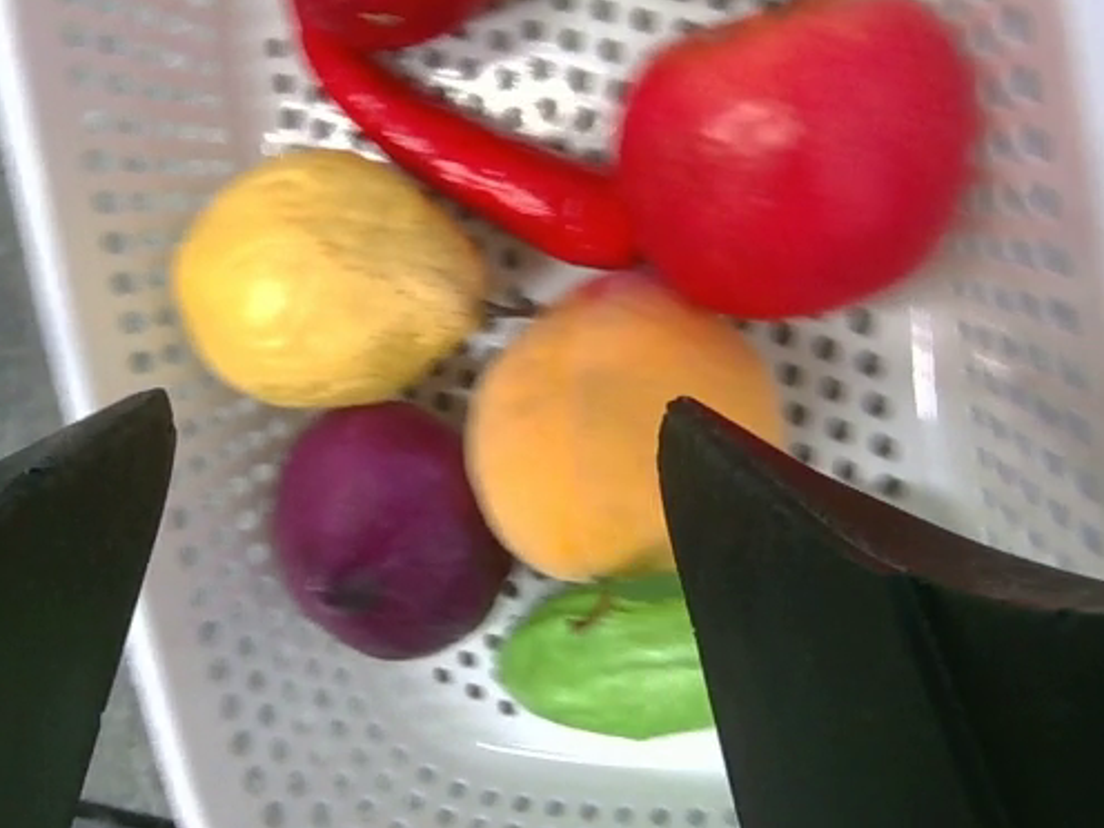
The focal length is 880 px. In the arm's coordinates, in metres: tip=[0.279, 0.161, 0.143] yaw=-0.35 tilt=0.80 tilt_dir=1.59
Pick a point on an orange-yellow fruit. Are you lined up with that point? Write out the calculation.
Orange-yellow fruit: pixel (568, 408)
Spot straight below the gripper: (527, 344)
Error right in the picture: about 0.014 m
Error up in the picture: about -0.012 m
Picture right, in the arm's axes = (cos(yaw), sin(yaw)) = (cos(-0.35), sin(-0.35)) = (0.939, -0.343)
Picture up, in the arm's axes = (-sin(yaw), cos(yaw)) = (0.343, 0.939)
Move = error right * picture right + error up * picture up = 0.014 * (0.939, -0.343) + (-0.012) * (0.343, 0.939) = (0.009, -0.016) m
Target = tip + move = (0.279, 0.161) + (0.009, -0.016) = (0.288, 0.145) m
Distance to move = sqrt(0.009^2 + (-0.016)^2) = 0.018 m
Lined up (within 0.02 m)? 0.018 < 0.02, so yes
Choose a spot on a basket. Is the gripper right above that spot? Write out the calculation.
Basket: pixel (964, 397)
Spot straight below the gripper: (527, 344)
Error right in the picture: about 0.105 m
Error up in the picture: about -0.016 m
Picture right, in the arm's axes = (cos(yaw), sin(yaw)) = (cos(-0.35), sin(-0.35)) = (0.939, -0.343)
Picture up, in the arm's axes = (-sin(yaw), cos(yaw)) = (0.343, 0.939)
Move = error right * picture right + error up * picture up = 0.105 * (0.939, -0.343) + (-0.016) * (0.343, 0.939) = (0.093, -0.051) m
Target = tip + move = (0.279, 0.161) + (0.093, -0.051) = (0.372, 0.110) m
Distance to move = sqrt(0.093^2 + (-0.051)^2) = 0.106 m
Lined up (within 0.02 m)? 0.106 >= 0.02, so no
